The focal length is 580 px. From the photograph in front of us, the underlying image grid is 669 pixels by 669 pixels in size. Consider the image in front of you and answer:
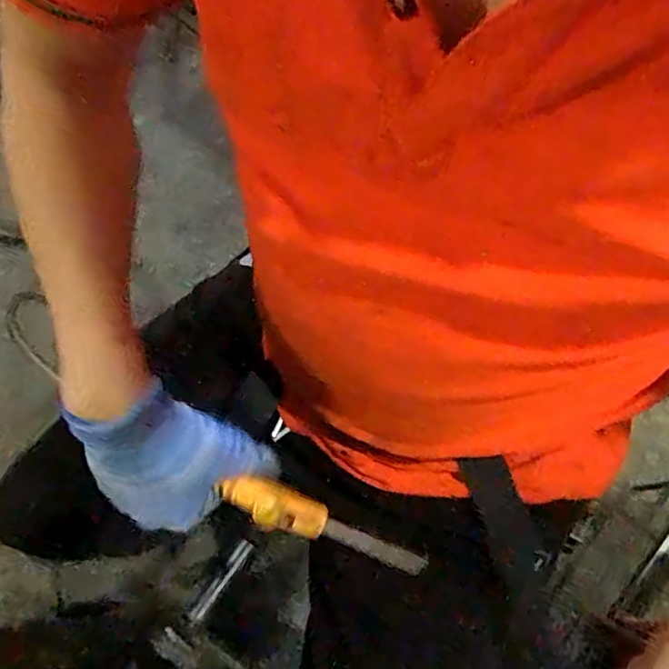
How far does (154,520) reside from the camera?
13.98 inches

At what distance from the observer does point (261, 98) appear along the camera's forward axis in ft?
0.78

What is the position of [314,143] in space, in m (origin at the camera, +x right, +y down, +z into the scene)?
(-0.008, -0.078, 0.236)

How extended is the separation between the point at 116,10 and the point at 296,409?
0.28 meters

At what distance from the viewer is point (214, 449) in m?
0.34

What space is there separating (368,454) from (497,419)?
0.11 meters

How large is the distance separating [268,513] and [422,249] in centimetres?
19.9

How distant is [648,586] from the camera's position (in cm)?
80.3

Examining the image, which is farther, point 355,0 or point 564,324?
point 564,324

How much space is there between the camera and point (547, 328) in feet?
0.82

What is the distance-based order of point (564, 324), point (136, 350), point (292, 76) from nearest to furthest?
1. point (292, 76)
2. point (564, 324)
3. point (136, 350)

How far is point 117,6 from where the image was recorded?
332 millimetres

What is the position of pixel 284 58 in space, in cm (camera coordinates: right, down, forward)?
(-1.9, -10.3, 21.6)

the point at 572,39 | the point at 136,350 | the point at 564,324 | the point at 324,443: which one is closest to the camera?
the point at 572,39

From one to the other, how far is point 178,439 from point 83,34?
0.23 m

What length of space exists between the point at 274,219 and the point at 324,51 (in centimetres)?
9.9

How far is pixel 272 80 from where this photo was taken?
227mm

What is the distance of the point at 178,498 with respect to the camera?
0.34 metres

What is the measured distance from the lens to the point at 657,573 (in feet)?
2.63

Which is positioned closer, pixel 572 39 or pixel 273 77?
pixel 572 39

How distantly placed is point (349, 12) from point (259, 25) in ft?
0.13

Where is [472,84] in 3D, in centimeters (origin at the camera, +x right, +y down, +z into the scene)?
(4.2, -7.6, 17.7)
